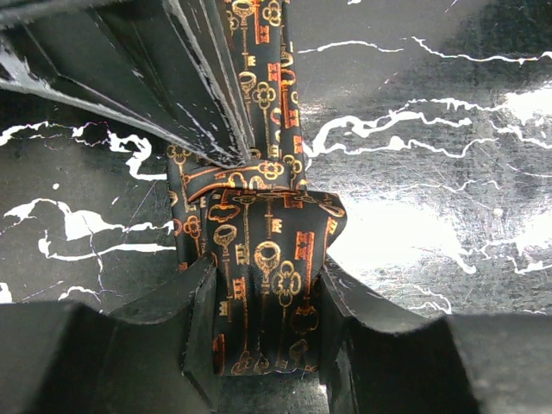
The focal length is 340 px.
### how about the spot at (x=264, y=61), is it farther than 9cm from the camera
Yes.

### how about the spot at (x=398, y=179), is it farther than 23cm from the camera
No.

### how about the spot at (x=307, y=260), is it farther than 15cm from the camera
No.

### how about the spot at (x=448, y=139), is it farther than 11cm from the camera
Yes.

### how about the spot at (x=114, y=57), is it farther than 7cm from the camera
Yes.

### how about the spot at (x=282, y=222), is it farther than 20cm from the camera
No.

